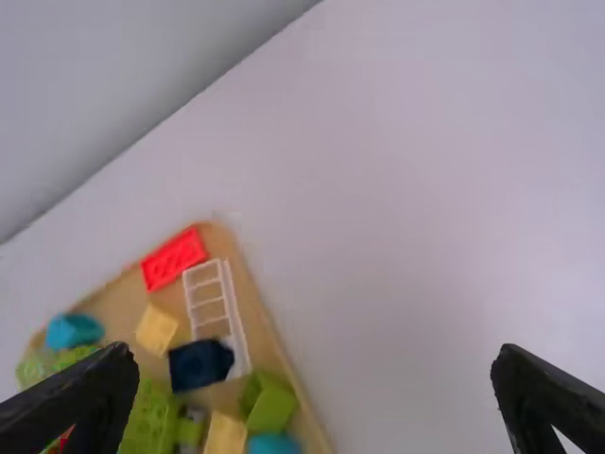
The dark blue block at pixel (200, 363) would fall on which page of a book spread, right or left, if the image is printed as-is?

Left

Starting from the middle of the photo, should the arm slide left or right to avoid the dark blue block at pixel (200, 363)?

Right

